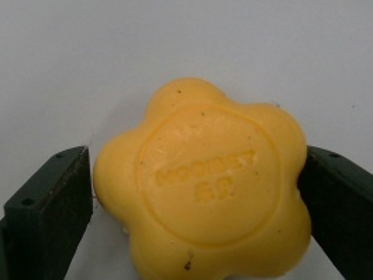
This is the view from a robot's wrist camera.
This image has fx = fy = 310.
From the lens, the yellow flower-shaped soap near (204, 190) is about 8 cm away.
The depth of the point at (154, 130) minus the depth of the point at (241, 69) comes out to -5 cm.
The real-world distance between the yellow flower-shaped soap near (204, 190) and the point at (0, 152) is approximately 9 cm.
